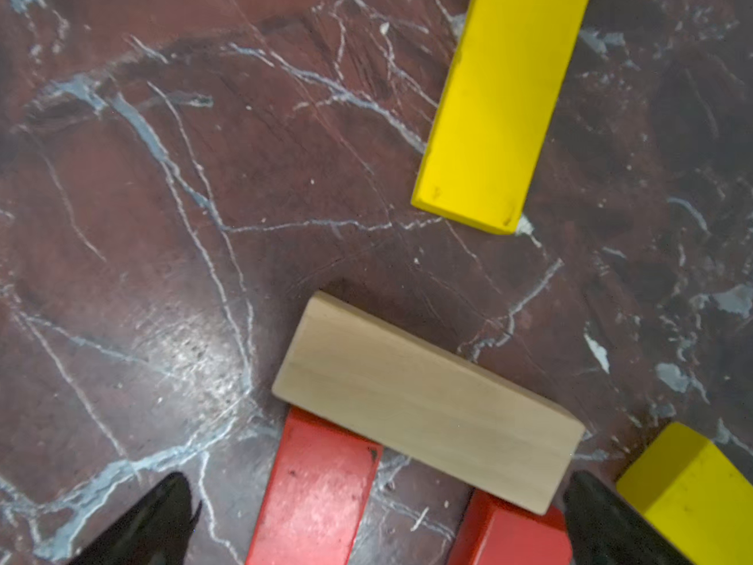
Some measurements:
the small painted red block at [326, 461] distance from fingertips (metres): 0.024
